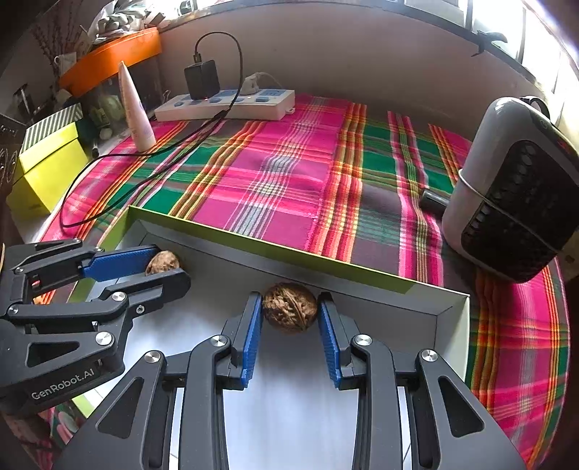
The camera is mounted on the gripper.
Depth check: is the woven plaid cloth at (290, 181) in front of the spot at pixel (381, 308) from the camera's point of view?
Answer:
no
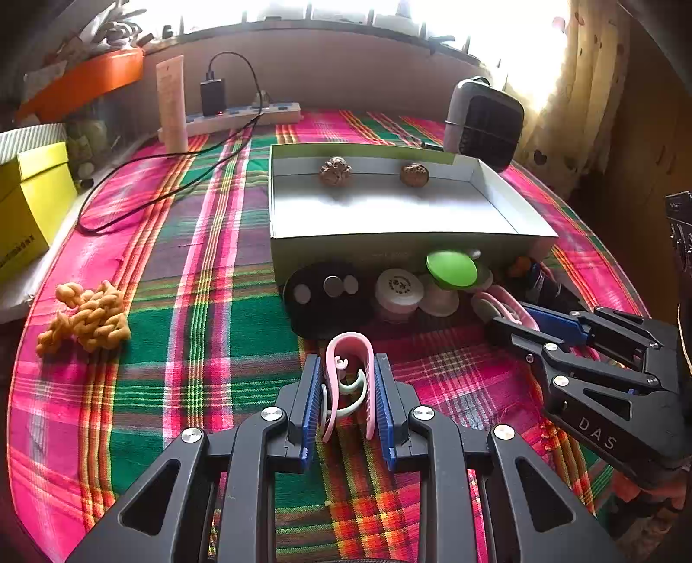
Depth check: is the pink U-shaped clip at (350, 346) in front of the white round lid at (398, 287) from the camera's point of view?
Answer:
yes
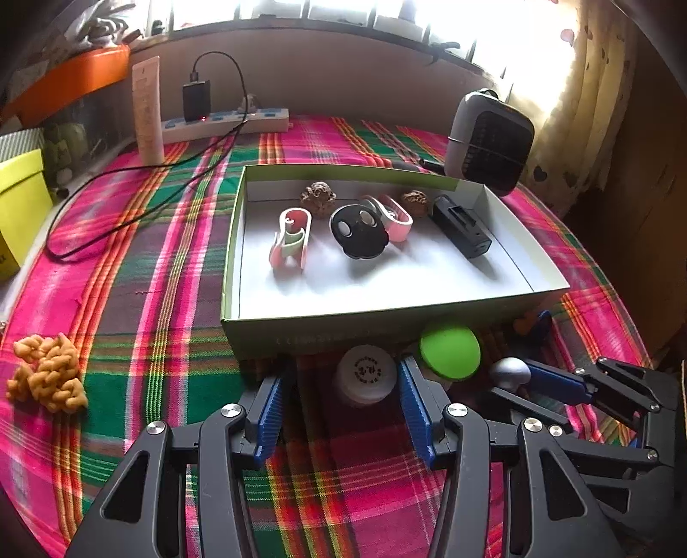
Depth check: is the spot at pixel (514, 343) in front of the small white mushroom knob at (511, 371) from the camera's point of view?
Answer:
no
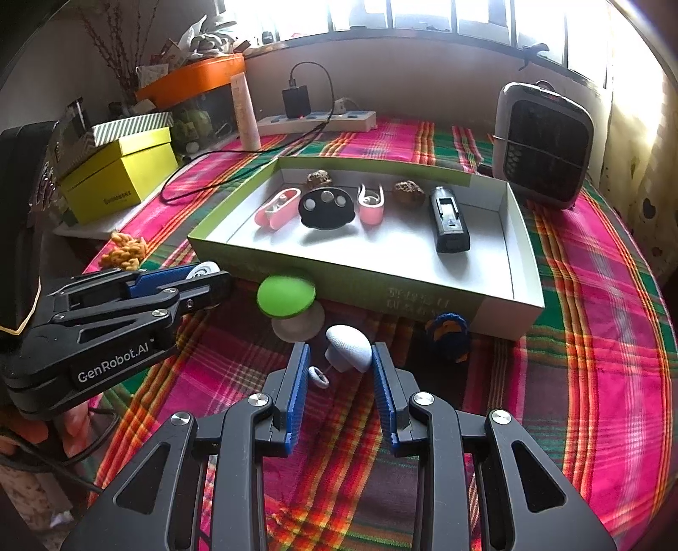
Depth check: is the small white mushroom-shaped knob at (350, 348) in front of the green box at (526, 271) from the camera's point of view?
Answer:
yes
